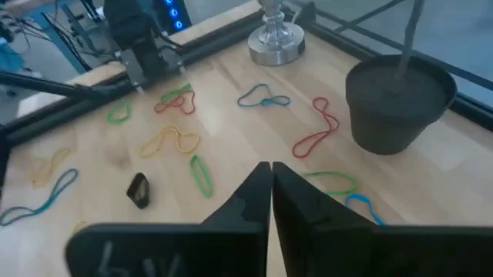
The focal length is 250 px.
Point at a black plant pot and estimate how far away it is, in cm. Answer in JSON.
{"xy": [397, 105], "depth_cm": 30.6}
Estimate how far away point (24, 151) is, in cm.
51.2
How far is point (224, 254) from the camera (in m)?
0.036
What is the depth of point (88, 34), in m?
2.702
